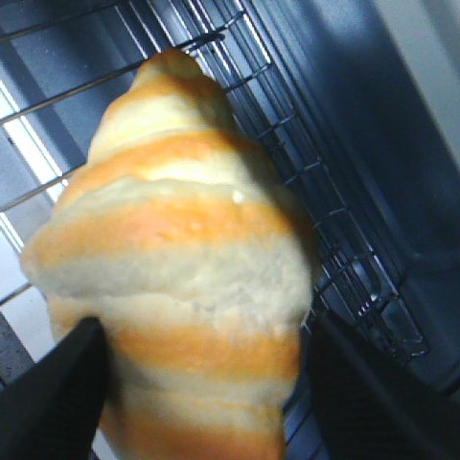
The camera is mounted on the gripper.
**Question:** Where along the depth axis is the bread, counting from the camera?
A. 4.0 in
B. 5.6 in
**Answer:** A.

**Question:** L/R offset to the bread from the tips (inches)?
**Answer:** left 0.3 in

